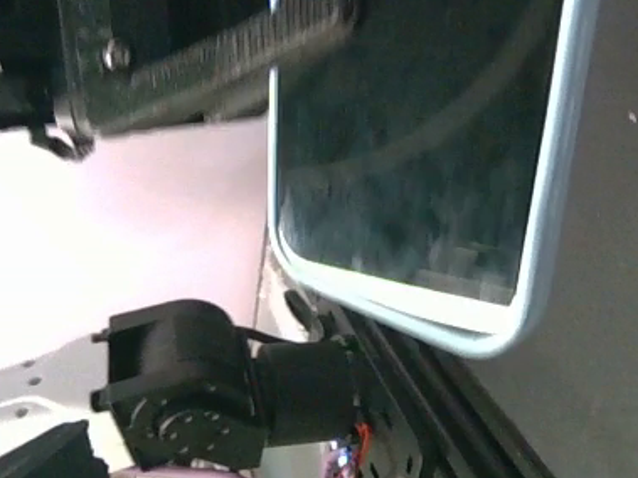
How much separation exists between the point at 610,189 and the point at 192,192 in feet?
1.718

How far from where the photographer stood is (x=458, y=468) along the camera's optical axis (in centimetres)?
31.3

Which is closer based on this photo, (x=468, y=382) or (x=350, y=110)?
(x=350, y=110)

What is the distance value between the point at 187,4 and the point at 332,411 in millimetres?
279

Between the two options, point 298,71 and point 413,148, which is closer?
point 413,148

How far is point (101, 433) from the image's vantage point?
0.349 metres

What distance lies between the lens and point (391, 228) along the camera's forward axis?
14.3 centimetres

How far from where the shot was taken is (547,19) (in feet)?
0.358

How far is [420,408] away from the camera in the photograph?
0.353 metres

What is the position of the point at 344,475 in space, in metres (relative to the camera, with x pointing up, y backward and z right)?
(-0.149, -0.418, 0.017)

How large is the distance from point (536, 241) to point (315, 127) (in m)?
0.063

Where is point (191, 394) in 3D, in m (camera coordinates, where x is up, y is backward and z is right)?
(-0.081, -0.354, -0.066)

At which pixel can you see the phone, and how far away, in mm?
[416,73], 133 mm

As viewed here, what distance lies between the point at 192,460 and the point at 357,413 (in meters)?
0.098

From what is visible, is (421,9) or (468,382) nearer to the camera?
(421,9)

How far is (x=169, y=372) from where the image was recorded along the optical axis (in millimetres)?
355

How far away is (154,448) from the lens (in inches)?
14.19

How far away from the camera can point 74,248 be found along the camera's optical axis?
685 mm
